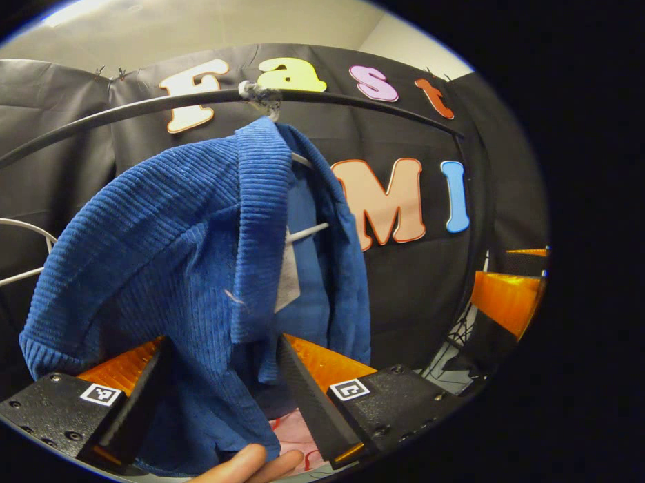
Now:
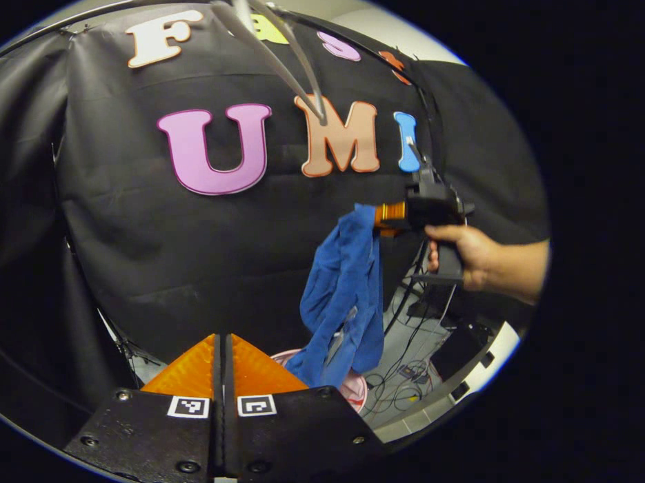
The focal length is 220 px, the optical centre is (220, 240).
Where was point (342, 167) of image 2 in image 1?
[383, 241]
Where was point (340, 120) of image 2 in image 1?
[380, 185]
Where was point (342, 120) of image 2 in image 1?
[383, 186]
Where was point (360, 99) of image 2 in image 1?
[402, 155]
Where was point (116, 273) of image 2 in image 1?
hidden
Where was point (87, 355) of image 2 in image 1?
hidden
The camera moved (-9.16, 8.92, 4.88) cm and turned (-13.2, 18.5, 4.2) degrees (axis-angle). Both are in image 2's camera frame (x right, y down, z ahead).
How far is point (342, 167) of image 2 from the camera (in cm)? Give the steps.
Same point in image 1: (383, 241)
Lens distortion: too large to triangulate
Depth: about 55.9 cm
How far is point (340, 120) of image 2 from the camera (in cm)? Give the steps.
Same point in image 1: (380, 185)
Lens distortion: too large to triangulate
Depth: about 49.0 cm
